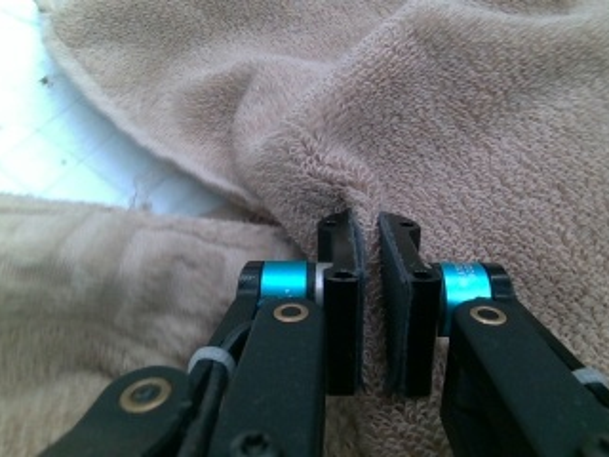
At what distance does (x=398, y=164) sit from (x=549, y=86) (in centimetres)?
6.1

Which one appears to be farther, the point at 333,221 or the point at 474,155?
the point at 474,155

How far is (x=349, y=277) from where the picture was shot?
0.271 feet

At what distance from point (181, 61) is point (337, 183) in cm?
10.1

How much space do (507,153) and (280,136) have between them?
71 millimetres

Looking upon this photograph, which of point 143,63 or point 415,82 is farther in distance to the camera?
point 143,63

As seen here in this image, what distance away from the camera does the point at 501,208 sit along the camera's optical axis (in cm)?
11.7

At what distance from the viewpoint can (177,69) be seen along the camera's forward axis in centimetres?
17.3

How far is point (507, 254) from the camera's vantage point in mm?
110

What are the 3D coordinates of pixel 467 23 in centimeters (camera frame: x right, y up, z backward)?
(5.5, 7.0, -13.7)

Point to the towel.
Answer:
[539, 124]

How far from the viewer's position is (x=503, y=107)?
13.5 centimetres

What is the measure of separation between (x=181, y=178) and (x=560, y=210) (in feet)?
0.418

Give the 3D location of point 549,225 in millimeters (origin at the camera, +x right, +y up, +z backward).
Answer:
(68, 1, -110)

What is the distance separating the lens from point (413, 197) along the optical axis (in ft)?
0.415

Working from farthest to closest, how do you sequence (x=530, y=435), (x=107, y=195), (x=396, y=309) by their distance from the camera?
(x=107, y=195) > (x=396, y=309) > (x=530, y=435)

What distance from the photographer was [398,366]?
0.084 meters

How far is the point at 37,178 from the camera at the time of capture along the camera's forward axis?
0.156 m
